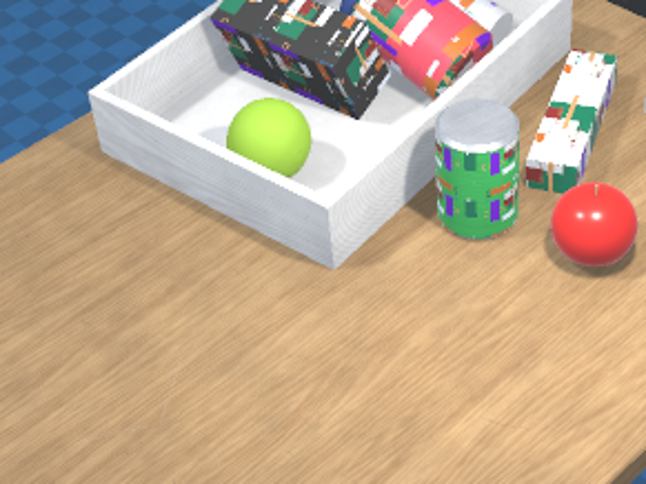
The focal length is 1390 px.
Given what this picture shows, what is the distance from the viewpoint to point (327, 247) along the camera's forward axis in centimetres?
123.4

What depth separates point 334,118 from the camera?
1.402 meters

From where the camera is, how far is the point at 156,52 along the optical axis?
1387mm

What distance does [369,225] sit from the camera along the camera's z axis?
4.156ft

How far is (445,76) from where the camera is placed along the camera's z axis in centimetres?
134.5

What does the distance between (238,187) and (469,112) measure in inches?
8.72

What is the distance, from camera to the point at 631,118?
53.90 inches

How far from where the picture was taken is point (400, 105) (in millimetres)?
1409

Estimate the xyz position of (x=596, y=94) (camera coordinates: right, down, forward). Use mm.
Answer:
(265, -143, 1344)

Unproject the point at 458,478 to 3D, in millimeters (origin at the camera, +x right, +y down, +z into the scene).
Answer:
(104, 180, 1073)

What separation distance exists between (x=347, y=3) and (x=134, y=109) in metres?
0.241

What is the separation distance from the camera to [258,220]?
1.282m
